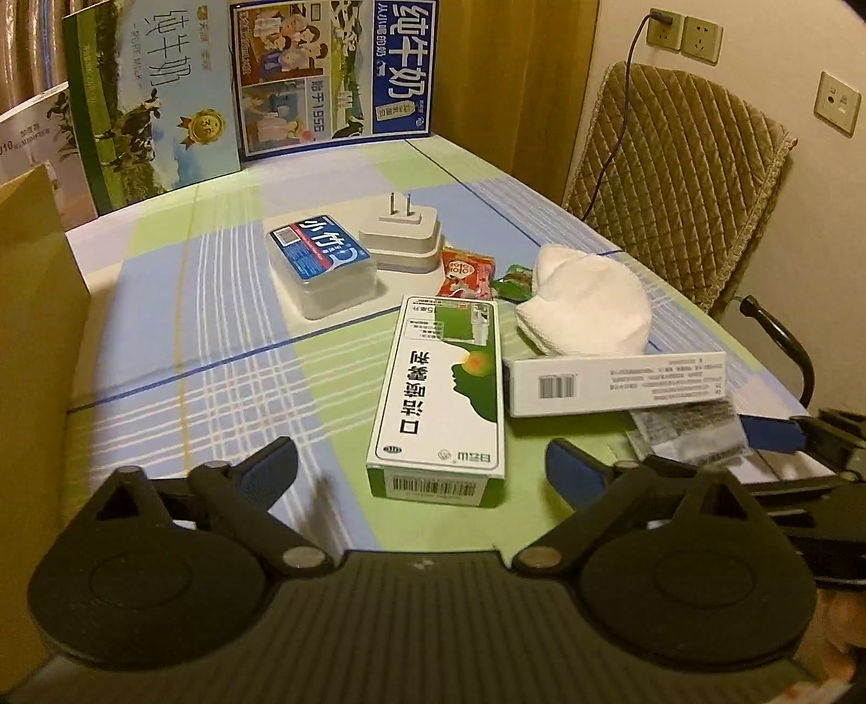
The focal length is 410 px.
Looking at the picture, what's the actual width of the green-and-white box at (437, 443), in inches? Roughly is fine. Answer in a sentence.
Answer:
The green-and-white box at (437, 443) measures 2 in across.
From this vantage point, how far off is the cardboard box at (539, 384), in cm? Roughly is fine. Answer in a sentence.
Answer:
The z-distance from the camera to the cardboard box at (539, 384) is 18 cm.
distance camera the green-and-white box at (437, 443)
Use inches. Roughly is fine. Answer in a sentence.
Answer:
Relative to the camera, the green-and-white box at (437, 443) sits at a depth of 6 in.
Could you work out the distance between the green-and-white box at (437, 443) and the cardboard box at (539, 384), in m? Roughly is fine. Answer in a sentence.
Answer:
The distance separating the green-and-white box at (437, 443) and the cardboard box at (539, 384) is roughly 0.06 m.
